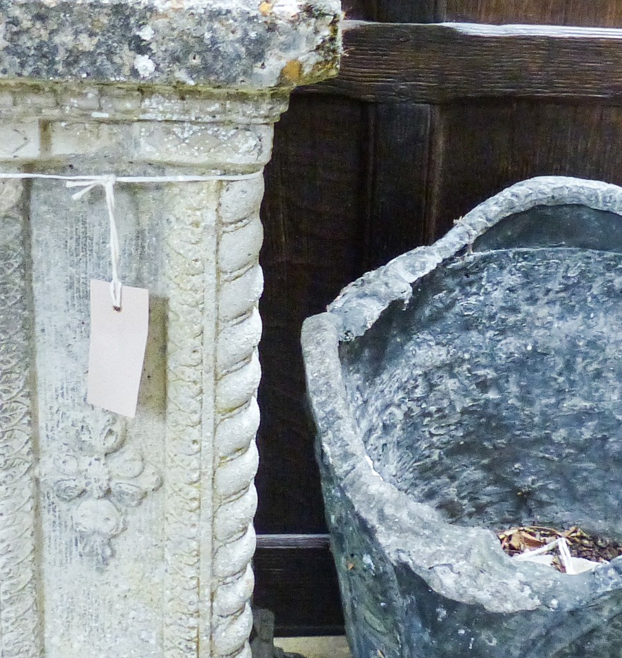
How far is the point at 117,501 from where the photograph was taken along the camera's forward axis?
57.4 inches

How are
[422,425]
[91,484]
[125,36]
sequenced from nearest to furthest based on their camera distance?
[125,36]
[91,484]
[422,425]

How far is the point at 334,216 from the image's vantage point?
194 centimetres

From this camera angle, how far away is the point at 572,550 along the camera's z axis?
197 cm

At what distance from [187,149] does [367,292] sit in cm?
42

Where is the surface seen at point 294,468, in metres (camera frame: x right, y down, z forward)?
(-0.02, 0.19, 2.03)

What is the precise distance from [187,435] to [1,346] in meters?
0.19

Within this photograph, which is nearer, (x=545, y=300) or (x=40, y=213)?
(x=40, y=213)

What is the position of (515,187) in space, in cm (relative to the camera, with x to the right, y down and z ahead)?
(25, -17, 182)

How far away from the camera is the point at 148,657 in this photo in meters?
1.52

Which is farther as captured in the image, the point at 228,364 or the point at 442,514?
the point at 442,514

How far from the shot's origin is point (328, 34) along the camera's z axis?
1.25 m

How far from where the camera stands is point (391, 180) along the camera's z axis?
1911mm

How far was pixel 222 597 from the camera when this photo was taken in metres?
1.49

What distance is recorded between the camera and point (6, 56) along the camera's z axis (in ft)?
4.06

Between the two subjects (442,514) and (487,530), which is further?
(442,514)

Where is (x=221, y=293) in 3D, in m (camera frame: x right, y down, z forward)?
(-0.08, -0.03, 1.37)

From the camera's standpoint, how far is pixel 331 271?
1967mm

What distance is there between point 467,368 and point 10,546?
67 centimetres

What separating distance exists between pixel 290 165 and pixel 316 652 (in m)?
0.66

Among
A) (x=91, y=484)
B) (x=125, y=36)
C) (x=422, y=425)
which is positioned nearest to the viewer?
(x=125, y=36)

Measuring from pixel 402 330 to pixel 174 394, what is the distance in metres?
0.46

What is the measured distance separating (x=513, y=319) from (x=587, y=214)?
0.17m
